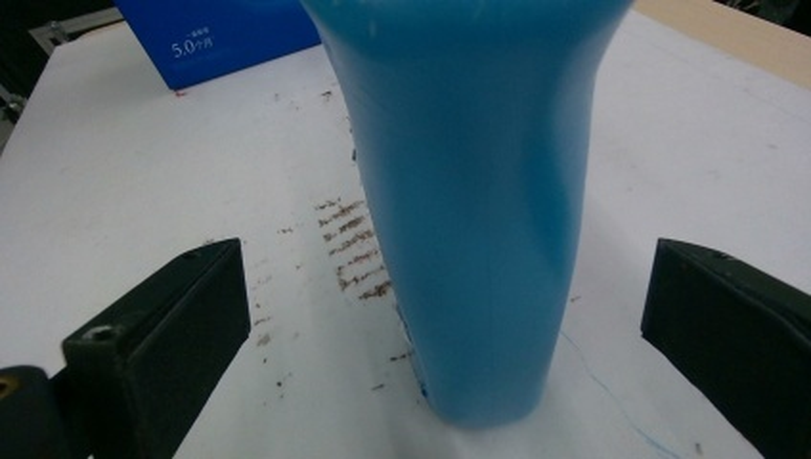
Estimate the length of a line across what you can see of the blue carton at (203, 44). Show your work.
Actual size ≈ 13.2 cm
Edge pixels: (142, 44), (314, 44)
Size in the image = 314 − 142 = 172 px
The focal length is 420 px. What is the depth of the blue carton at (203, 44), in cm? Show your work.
Distance from the camera = focal length × actual size / size in the image = 420 × 13.2 / 172 = 32.2 cm
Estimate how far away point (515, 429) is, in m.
0.145
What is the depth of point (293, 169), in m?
0.257
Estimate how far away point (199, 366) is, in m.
0.073
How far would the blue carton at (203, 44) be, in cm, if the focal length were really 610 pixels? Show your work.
Distance from the camera = focal length × actual size / size in the image = 610 × 13.2 / 172 = 46.8 cm
